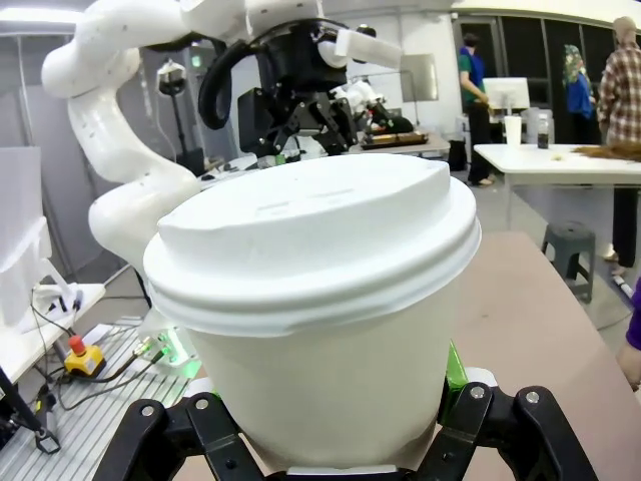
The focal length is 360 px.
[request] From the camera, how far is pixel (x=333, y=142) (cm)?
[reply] Roughly 40.7 cm from the viewpoint.
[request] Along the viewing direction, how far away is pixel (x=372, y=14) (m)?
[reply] Looks like 5.182 m.
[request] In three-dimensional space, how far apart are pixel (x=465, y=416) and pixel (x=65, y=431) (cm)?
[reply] Best guess: 82.2 cm.
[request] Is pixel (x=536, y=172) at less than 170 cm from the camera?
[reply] Yes.
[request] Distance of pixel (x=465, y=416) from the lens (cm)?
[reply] Estimated at 8.7 cm.
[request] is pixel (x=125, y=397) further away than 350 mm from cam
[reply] Yes.
